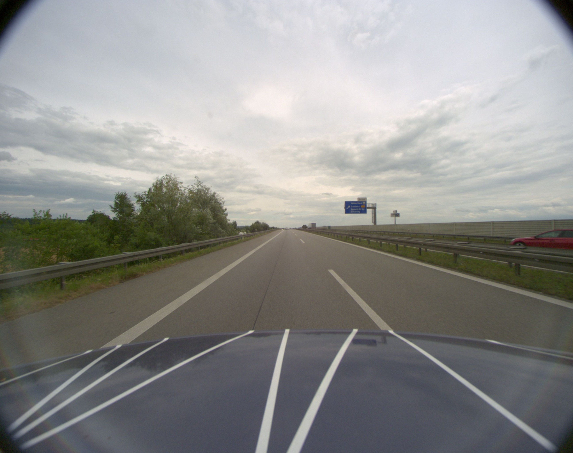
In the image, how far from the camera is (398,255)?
10.2 m

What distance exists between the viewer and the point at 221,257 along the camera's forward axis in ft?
37.5

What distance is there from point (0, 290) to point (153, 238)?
9.86 metres

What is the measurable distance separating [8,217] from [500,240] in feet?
106

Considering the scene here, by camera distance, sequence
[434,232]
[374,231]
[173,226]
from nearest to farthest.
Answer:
[173,226] < [434,232] < [374,231]

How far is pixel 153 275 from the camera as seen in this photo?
24.0 ft

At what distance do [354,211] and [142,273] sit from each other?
2126 inches

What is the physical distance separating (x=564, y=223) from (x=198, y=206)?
29.8 m

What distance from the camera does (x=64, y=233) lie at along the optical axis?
946cm

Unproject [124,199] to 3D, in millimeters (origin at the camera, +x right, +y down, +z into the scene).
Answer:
(-14541, -2575, 17898)

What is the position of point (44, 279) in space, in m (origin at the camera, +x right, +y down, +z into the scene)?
(-5.52, 1.15, 4.56)

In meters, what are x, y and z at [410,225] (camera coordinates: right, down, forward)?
(22.31, -0.57, 36.47)

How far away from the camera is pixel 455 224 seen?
26.3m

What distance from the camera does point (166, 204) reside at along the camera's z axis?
46.7 feet

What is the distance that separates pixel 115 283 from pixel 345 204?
54413mm

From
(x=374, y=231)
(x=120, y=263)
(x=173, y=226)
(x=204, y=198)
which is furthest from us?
(x=374, y=231)

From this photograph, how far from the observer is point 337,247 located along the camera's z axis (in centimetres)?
1524

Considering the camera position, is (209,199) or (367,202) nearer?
(209,199)

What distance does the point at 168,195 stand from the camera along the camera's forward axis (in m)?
16.5

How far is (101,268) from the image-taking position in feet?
19.6

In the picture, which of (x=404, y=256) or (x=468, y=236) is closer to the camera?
(x=404, y=256)

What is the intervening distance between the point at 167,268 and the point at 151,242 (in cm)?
648

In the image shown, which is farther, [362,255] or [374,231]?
[374,231]
